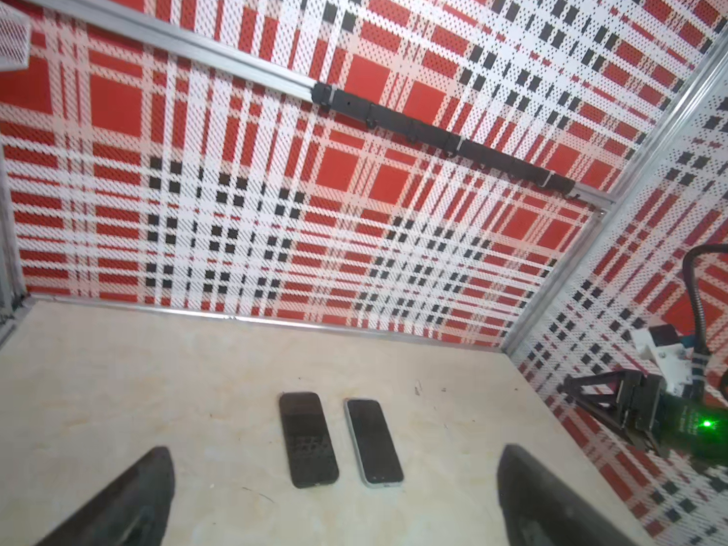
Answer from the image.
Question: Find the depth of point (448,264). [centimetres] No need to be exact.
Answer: ~85 cm

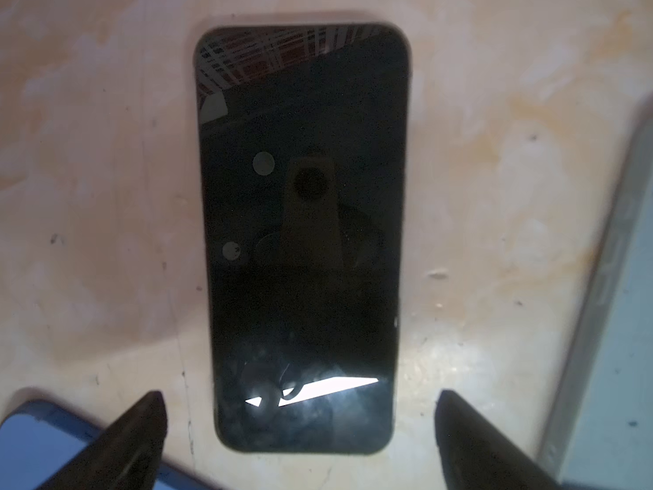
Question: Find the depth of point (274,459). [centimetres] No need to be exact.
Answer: ~13 cm

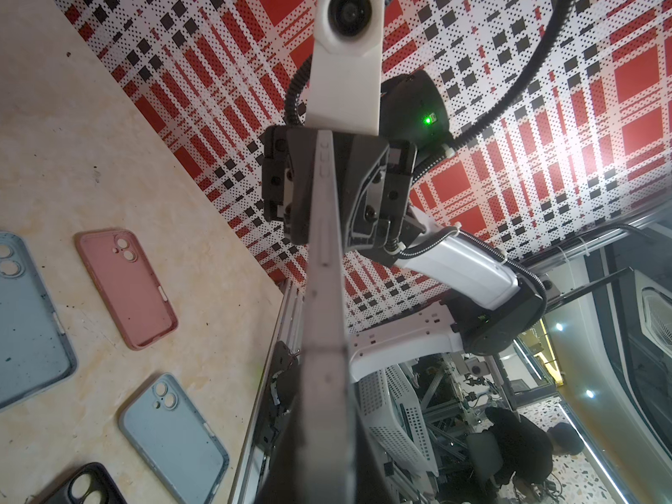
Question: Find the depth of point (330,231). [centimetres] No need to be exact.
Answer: ~8 cm

